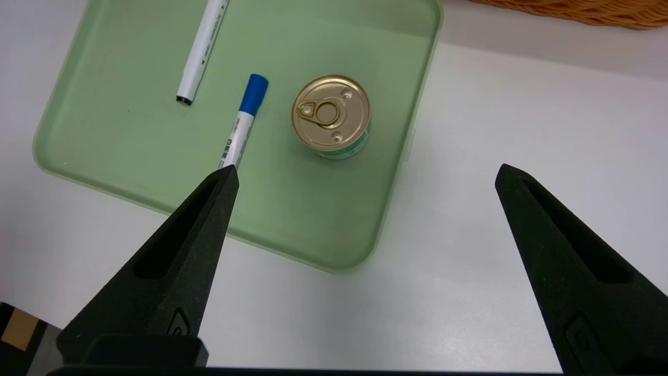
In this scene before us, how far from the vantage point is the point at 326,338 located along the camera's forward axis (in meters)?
0.29

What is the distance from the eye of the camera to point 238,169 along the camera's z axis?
323mm

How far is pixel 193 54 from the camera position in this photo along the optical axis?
0.34m

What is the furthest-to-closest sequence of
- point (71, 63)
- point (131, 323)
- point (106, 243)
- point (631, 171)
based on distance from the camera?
point (71, 63), point (106, 243), point (631, 171), point (131, 323)

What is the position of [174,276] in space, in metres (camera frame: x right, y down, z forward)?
(-0.037, 0.020, 0.077)

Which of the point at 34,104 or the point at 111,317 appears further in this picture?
the point at 34,104

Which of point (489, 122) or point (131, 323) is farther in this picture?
point (489, 122)

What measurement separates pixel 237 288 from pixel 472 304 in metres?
0.20

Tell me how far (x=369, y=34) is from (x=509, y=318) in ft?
0.91

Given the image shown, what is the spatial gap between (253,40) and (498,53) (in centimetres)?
23.4

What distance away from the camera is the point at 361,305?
285 millimetres

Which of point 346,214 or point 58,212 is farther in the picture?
point 58,212

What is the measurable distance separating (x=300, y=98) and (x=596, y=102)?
245 millimetres

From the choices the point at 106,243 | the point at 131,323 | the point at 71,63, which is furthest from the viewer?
the point at 71,63

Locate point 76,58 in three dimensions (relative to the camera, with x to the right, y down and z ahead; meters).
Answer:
(-0.293, -0.149, 0.378)

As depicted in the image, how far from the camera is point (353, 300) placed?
287 millimetres

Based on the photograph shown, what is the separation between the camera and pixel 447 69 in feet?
0.99

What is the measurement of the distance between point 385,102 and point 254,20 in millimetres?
164

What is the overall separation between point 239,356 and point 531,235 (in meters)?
0.28

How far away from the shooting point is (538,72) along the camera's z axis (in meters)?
0.29

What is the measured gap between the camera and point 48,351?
0.45 meters

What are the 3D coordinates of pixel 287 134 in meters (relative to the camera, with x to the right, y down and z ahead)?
(-0.047, -0.053, 0.320)

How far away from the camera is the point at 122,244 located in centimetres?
33.4
